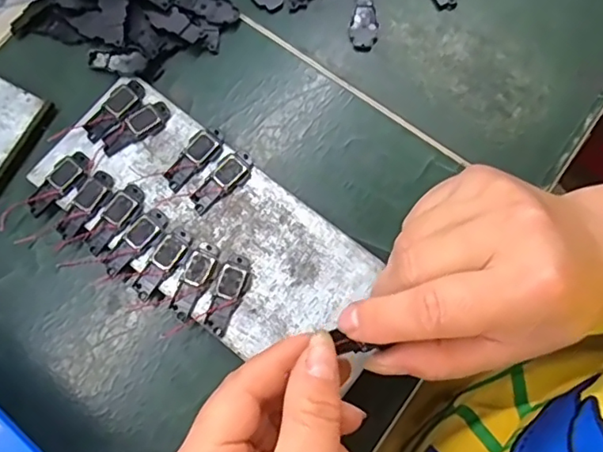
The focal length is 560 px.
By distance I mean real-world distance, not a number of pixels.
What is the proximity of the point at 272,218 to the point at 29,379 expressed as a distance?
0.14 meters

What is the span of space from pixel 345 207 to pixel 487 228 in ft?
0.34

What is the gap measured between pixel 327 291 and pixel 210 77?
13.8 cm

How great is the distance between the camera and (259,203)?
0.29 meters

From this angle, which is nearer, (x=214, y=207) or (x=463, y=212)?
(x=463, y=212)

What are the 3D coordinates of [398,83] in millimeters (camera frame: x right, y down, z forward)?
(54, -79, 309)

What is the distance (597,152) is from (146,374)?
77.2cm

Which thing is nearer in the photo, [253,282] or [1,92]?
[253,282]

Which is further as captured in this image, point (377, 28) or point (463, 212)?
point (377, 28)

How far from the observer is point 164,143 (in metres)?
0.30

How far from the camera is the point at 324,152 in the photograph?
302 mm

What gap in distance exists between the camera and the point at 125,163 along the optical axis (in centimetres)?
29.6

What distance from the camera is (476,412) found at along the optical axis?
30.9cm

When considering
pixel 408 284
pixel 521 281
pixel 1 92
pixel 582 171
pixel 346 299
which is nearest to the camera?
pixel 521 281

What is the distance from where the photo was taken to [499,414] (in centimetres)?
29.8

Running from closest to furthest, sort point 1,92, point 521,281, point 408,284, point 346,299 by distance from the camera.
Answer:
point 521,281
point 408,284
point 346,299
point 1,92

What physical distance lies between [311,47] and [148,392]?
20.4 centimetres

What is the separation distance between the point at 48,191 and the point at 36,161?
0.02 meters

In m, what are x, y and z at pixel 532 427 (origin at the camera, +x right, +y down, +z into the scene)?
(0.109, 0.095, 0.263)

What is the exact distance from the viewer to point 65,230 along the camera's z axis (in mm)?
286

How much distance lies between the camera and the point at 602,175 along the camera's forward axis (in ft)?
2.73

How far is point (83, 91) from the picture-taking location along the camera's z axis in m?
0.31

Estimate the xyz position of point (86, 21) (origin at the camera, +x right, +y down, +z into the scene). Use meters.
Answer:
(-0.121, -0.116, 0.316)
